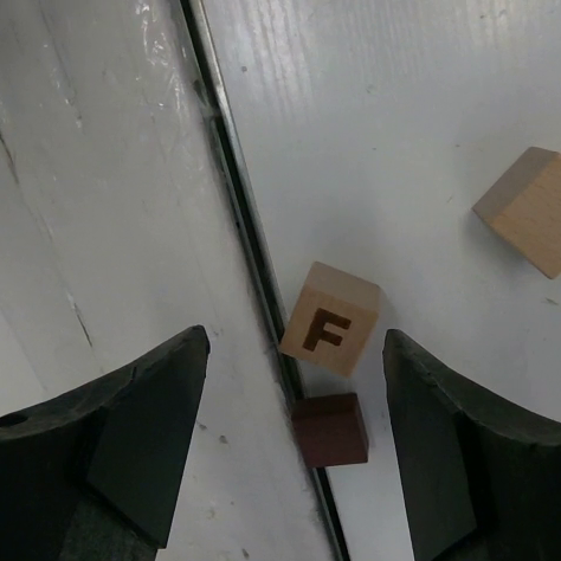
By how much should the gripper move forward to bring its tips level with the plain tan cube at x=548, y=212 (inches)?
Close to 1.1 in.
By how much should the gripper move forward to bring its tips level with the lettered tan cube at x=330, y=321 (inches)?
Close to 0.7 in.
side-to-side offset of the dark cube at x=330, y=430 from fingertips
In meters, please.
Roughly 0.014 m right for the dark cube at x=330, y=430.
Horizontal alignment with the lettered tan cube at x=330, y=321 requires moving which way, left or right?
Right, judging by the image.
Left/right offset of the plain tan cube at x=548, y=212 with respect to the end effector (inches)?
Estimate: 3.1 in right.
